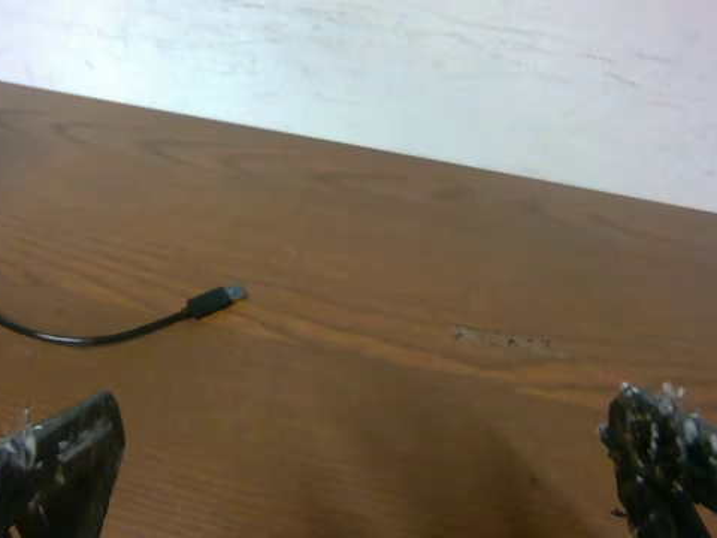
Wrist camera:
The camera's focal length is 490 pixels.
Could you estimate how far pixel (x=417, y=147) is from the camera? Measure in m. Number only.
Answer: 0.572
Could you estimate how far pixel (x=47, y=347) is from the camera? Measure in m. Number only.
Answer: 0.287
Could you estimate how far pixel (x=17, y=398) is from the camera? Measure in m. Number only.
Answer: 0.257
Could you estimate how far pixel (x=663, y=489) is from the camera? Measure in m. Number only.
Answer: 0.082
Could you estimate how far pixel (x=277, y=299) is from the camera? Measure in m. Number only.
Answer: 0.345
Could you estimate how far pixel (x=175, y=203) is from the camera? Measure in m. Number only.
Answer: 0.428
